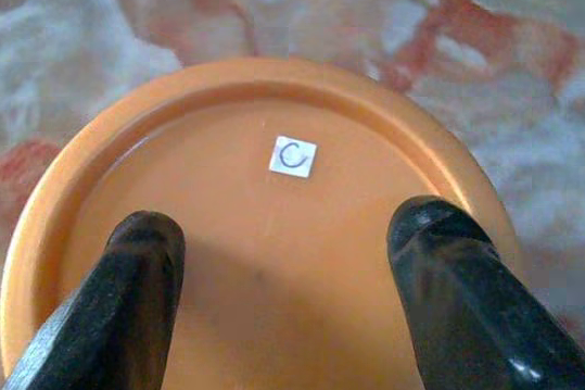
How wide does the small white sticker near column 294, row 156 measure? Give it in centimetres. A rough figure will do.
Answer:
1 centimeter
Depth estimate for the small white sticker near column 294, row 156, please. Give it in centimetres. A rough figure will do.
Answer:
12 centimeters
